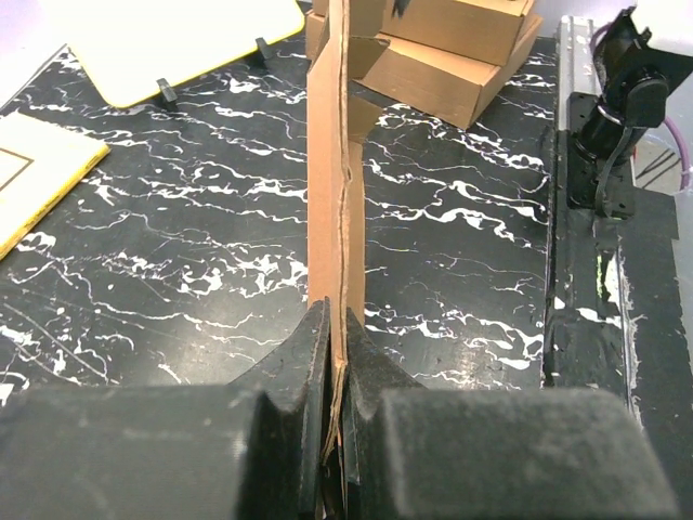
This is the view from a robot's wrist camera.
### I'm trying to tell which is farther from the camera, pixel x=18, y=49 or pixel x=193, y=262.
pixel x=18, y=49

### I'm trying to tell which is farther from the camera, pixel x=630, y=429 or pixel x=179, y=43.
pixel x=179, y=43

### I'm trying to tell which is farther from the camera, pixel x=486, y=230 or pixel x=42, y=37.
pixel x=42, y=37

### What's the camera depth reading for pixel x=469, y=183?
about 19.1 inches

